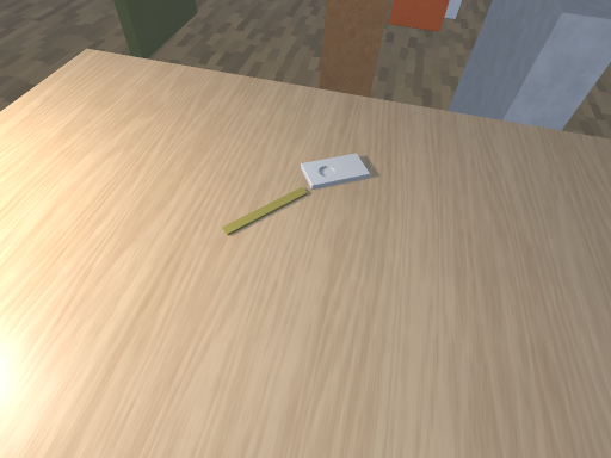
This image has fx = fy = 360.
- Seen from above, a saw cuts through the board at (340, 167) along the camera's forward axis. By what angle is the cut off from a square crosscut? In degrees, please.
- 19°
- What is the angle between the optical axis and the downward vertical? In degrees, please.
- 39°
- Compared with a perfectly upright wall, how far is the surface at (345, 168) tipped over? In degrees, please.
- 90°
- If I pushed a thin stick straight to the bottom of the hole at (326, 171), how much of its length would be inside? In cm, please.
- 0.4 cm
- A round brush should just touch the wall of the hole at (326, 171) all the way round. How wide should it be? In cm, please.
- 2.2 cm
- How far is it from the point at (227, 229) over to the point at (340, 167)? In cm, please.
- 18.0 cm
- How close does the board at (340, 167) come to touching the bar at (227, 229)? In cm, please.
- 1.0 cm
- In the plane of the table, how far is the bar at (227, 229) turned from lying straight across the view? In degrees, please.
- 38°
